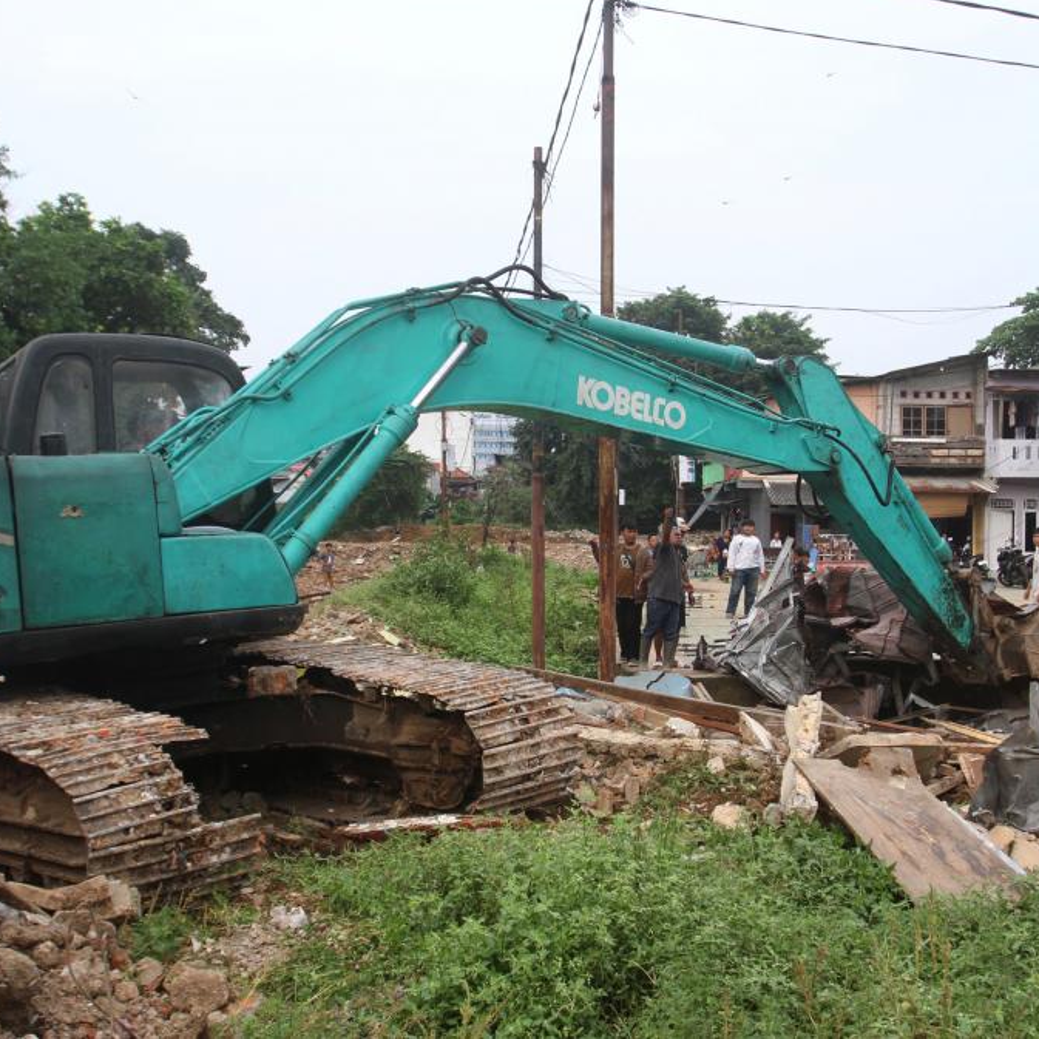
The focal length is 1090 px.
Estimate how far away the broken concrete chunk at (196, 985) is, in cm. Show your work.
Edge pixels: (163, 987), (230, 988)
Physical span ≈ 19.7 cm
Span in the image = √((230 - 163)² + (988 - 987)²) = 67 px
Depth = focal length · physical span / span in the image = 1090 · 19.7 / 67 = 320.5 cm
